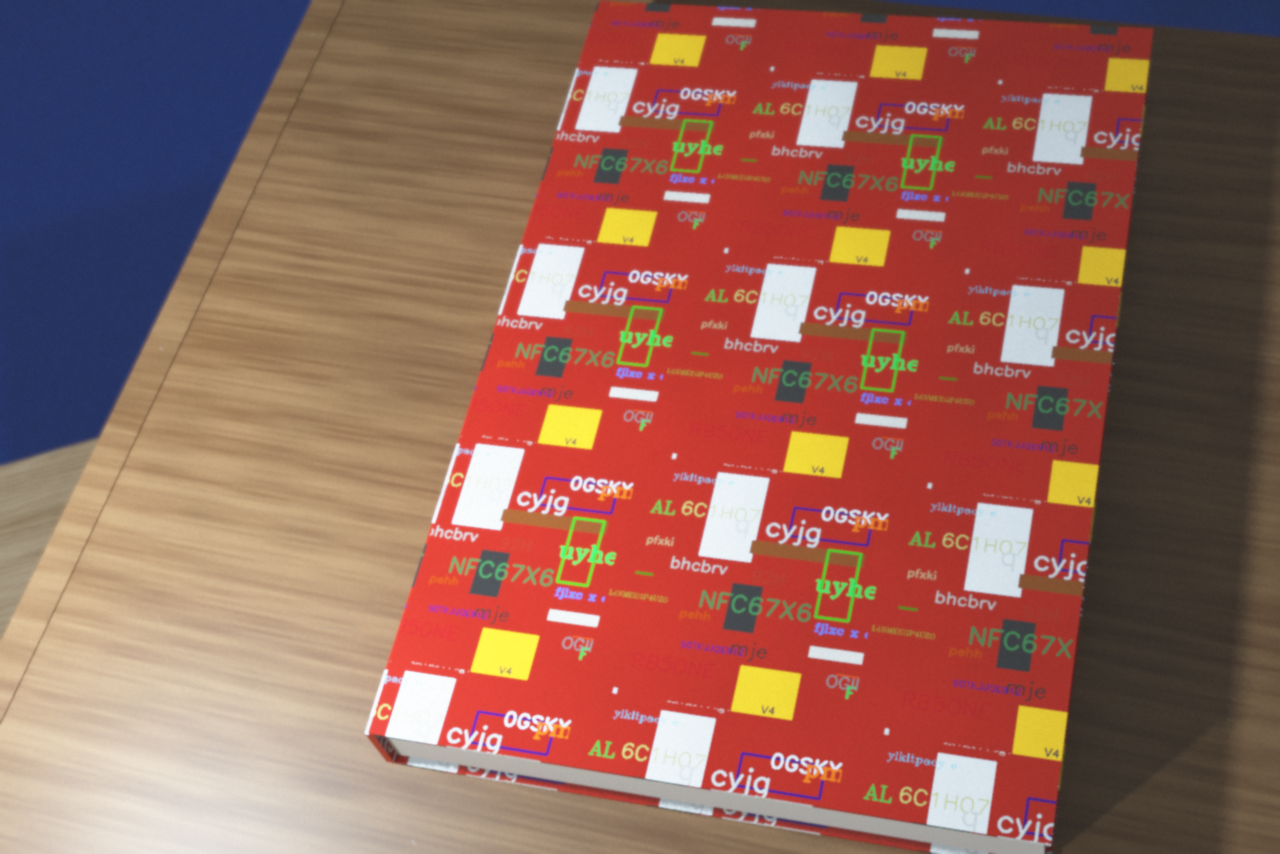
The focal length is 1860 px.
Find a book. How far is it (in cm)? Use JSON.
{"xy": [790, 430], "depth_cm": 43.7}
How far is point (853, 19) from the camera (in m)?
0.50
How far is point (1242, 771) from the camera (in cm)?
39.6
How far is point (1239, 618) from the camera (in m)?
0.41
